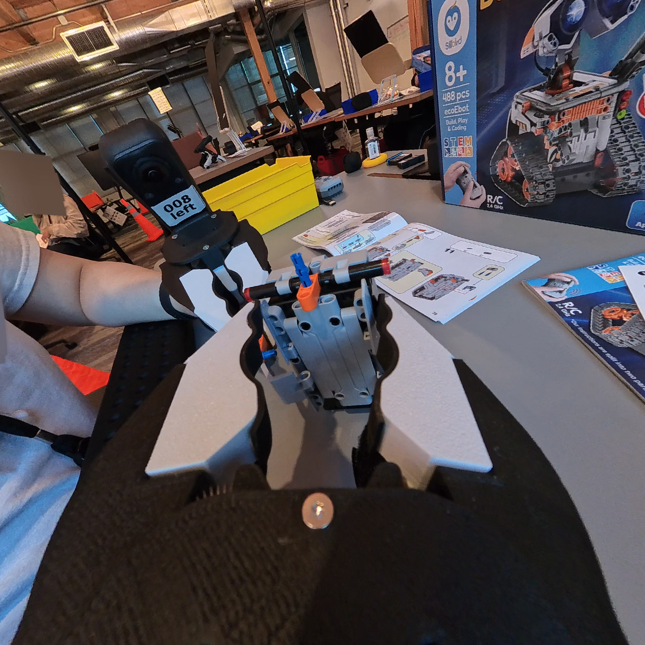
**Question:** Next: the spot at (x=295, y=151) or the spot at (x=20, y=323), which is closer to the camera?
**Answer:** spot at (x=20, y=323)

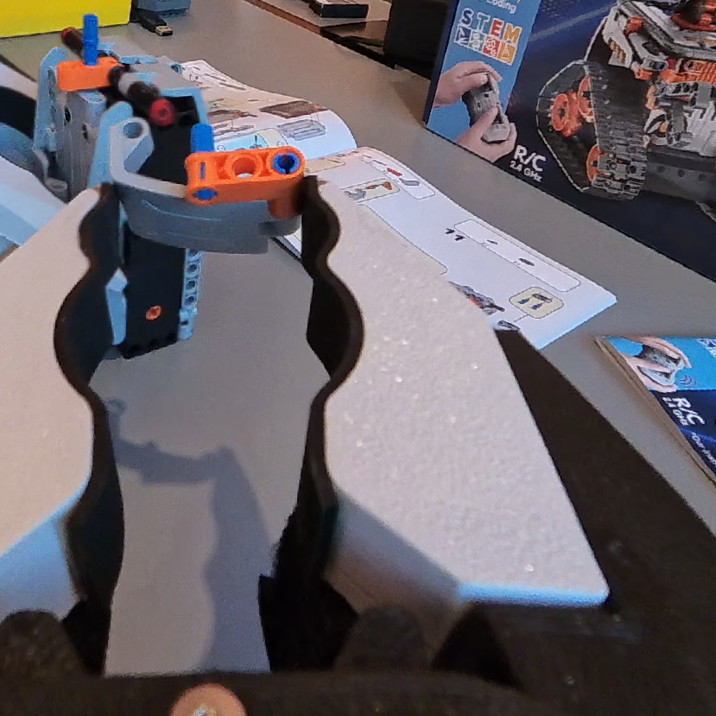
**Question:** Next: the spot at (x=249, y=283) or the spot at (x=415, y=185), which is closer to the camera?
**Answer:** spot at (x=249, y=283)

